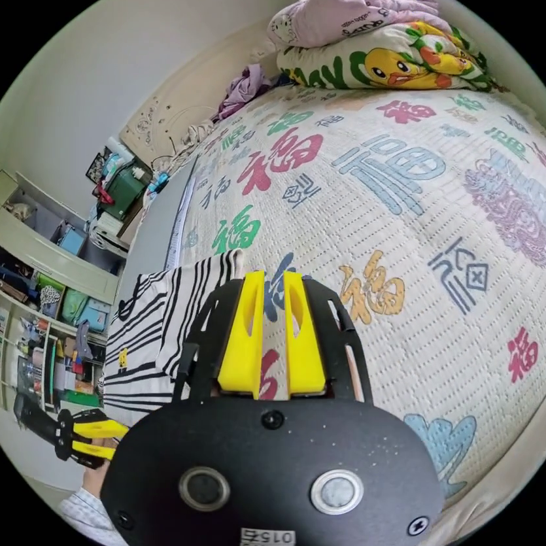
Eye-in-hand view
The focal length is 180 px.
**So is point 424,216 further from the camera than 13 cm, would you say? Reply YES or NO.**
YES

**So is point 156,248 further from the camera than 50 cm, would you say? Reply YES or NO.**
YES

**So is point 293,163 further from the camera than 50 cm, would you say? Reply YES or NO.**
NO

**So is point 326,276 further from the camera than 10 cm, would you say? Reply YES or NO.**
YES

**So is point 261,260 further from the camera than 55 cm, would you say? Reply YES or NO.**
NO

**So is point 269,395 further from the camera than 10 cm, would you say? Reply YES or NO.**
YES

